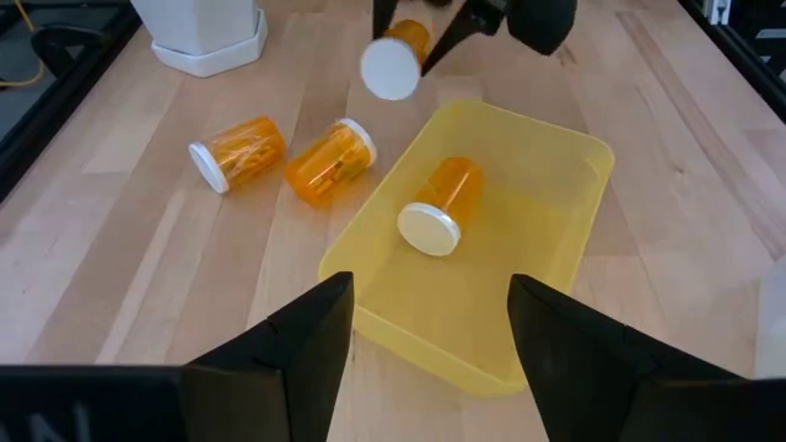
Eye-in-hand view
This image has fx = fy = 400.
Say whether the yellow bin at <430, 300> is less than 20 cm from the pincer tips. Yes.
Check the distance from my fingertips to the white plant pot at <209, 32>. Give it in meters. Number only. 0.434
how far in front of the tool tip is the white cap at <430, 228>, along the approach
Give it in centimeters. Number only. 16.3
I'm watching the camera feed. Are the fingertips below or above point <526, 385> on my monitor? Above.
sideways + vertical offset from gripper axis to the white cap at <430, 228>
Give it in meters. right by 0.013, down by 0.042
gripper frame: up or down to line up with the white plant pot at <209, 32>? up
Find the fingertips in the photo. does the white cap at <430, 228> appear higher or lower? Higher.
